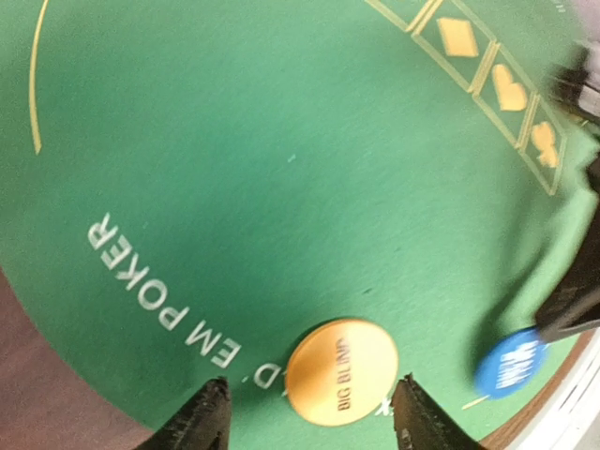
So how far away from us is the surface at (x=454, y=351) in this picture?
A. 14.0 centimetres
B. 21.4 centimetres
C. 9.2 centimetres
A

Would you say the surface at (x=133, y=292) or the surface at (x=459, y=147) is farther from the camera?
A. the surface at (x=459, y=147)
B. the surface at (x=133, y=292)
A

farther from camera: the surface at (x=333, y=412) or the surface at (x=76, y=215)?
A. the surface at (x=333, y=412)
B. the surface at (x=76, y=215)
A

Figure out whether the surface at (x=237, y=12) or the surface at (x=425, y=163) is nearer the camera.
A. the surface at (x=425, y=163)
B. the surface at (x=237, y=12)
B

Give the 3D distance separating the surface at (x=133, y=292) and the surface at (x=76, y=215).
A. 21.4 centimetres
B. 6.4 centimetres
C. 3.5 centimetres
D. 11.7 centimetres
C

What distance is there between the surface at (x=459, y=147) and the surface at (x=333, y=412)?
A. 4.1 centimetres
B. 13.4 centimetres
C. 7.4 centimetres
B

